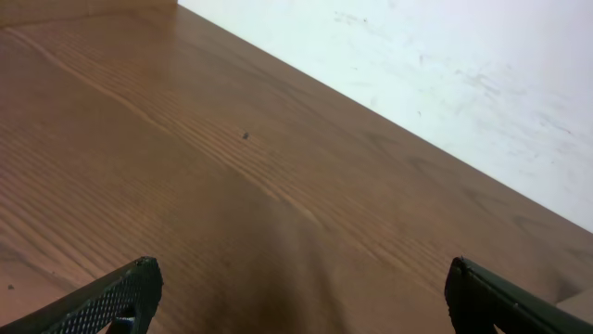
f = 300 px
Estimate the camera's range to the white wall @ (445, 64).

54 cm

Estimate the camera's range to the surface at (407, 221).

42 cm

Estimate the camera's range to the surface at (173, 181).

33 cm

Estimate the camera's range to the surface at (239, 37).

67 cm

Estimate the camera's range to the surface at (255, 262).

30 cm

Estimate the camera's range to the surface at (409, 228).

41 cm

